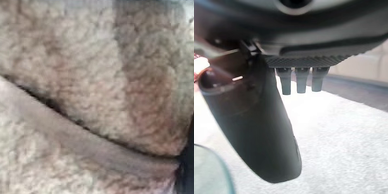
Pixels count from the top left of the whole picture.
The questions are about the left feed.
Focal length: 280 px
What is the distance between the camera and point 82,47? I'd estimate 8.6 cm.
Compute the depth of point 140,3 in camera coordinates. Maybe 8.1 cm.
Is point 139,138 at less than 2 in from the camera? No
